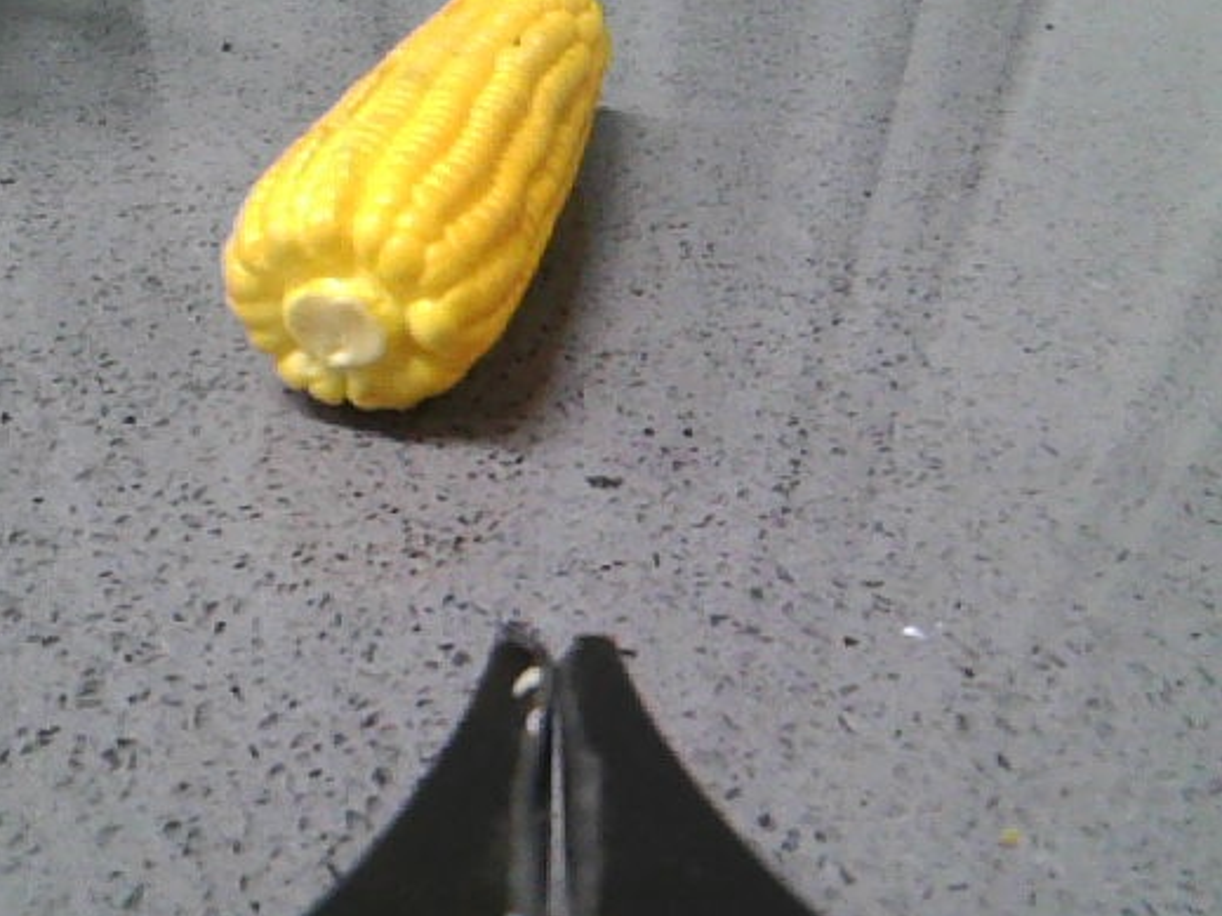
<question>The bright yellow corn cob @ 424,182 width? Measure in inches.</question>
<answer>It measures about 2.0 in.</answer>
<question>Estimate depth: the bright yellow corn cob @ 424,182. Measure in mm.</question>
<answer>Roughly 199 mm.</answer>
